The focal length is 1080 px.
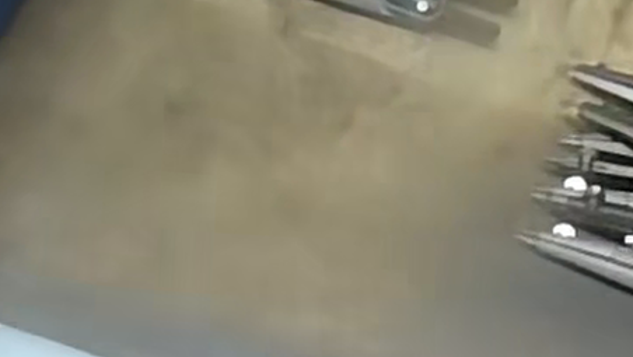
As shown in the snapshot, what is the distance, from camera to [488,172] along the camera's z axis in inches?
13.88

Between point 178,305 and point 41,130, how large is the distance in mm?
77

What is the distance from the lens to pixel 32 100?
1.180 ft

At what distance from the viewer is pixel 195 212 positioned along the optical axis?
34.2 cm

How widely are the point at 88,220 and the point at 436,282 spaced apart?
0.109 meters

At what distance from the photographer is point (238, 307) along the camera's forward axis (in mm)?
326

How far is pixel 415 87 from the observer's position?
372 mm

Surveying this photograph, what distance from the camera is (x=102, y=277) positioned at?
331 mm

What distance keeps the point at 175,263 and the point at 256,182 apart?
38mm

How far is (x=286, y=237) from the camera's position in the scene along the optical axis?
33.9 cm

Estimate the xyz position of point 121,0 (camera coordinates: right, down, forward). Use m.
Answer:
(-0.070, -0.063, 0.383)

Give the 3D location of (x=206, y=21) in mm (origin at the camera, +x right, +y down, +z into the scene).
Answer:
(-39, -56, 381)

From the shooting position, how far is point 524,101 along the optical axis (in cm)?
36.7

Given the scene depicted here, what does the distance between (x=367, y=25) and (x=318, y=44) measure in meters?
0.019

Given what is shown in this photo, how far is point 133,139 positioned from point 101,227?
33 millimetres

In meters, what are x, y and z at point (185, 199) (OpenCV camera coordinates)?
(-0.041, 0.006, 0.344)

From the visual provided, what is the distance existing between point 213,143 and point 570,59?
0.423ft

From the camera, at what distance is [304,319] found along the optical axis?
0.325 meters
